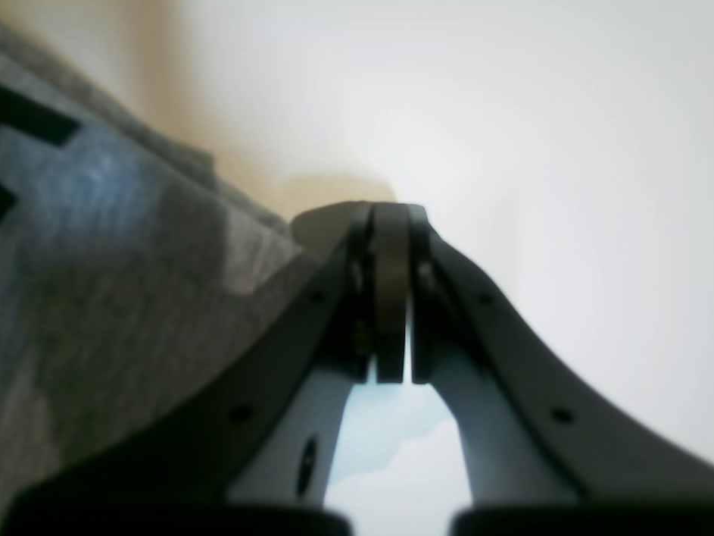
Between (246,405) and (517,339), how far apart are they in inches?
1.77

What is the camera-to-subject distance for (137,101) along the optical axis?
104 millimetres

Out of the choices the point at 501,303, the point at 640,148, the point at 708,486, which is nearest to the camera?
the point at 708,486

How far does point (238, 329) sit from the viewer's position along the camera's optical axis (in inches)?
4.61

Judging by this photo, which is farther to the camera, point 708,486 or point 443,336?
point 443,336

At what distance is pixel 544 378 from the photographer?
6.1cm

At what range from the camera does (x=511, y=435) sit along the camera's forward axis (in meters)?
0.059

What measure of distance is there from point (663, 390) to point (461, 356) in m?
0.123

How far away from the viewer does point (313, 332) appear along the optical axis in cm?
7.6

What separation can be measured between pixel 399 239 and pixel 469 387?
37 millimetres

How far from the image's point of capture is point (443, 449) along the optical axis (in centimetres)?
13.4

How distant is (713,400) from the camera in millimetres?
154

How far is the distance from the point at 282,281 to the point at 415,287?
0.041 m

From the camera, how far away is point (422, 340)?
9.6 centimetres

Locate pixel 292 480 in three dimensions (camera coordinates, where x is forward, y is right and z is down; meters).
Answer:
(0.067, -0.010, 0.033)

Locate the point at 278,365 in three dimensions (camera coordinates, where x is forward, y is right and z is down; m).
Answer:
(0.068, -0.012, 0.016)

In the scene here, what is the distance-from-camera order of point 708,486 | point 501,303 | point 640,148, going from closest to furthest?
point 708,486, point 501,303, point 640,148

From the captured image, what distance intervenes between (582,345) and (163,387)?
5.18 inches

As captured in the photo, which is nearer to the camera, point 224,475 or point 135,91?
point 224,475

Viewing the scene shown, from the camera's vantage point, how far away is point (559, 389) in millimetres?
59

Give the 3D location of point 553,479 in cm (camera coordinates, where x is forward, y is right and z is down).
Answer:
(4.8, 2.4, 2.6)

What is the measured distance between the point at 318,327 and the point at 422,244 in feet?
0.112
